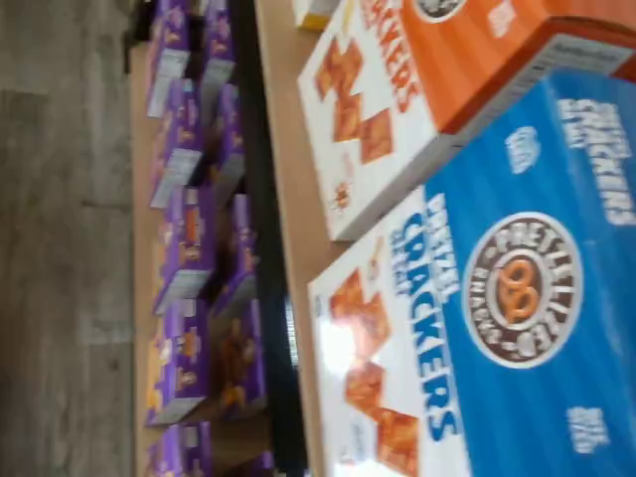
The range from the camera to the point at (236, 123) is 101.2 centimetres.
From the viewpoint of this photo, the point at (601, 82) is 22.3 centimetres away.
The segment joining the point at (513, 237) and the point at (601, 82) has a length of 6.5 centimetres.
From the viewpoint of this photo, the point at (65, 447) is 96.2 centimetres away.
The distance from the camera to the point at (448, 432) is 24.8 centimetres.
In this photo, of the point at (214, 31) and the point at (386, 178), the more distant one is the point at (214, 31).
The 3D distance between the point at (214, 31) and the point at (236, 123) comes to 19.7 centimetres.
The z-distance from the camera to the point at (513, 237) is 22.8 centimetres.
